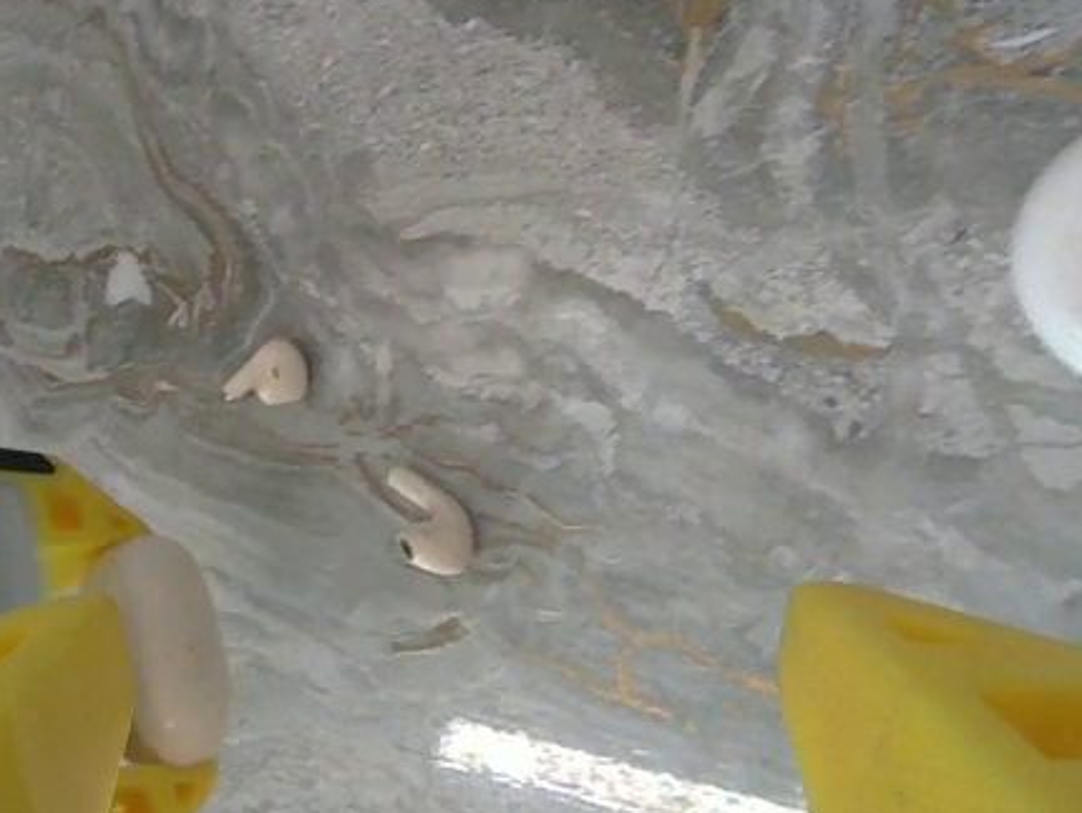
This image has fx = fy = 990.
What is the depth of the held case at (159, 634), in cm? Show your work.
Real size ~ 5.1 cm
Opposite edges: (136, 540), (193, 765)
Size in pixels = sqrt((193 - 136)**2 + (765 - 540)**2) = 232 px
Depth = focal length * real size / size in pixels = 990 * 5.1 / 232 = 21.8 cm
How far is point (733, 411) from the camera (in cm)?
21.0
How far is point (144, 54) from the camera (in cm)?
31.6
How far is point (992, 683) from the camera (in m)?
0.070
